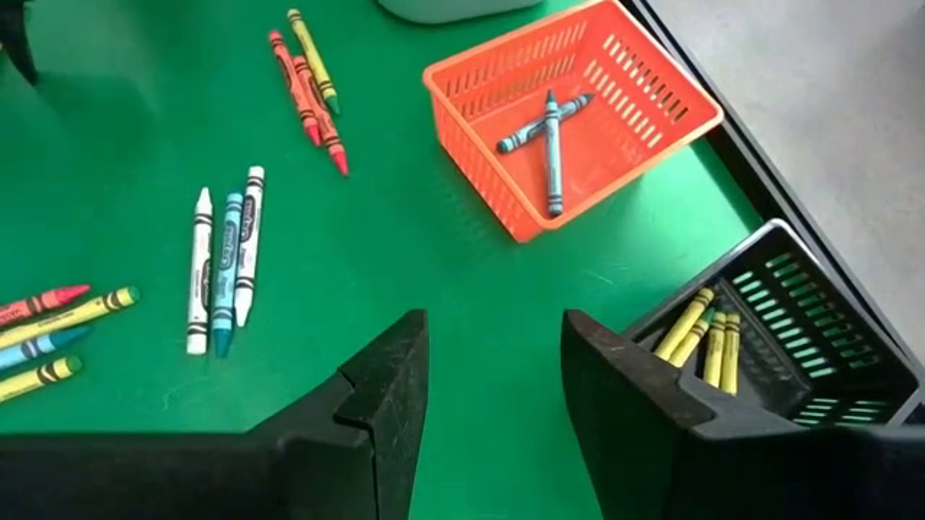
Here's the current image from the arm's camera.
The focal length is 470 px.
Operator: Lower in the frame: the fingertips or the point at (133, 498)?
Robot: the point at (133, 498)
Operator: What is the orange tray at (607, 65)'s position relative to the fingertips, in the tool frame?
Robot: right 9.1 centimetres; up 6.5 centimetres; forward 25.6 centimetres
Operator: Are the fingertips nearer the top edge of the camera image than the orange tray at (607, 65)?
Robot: no
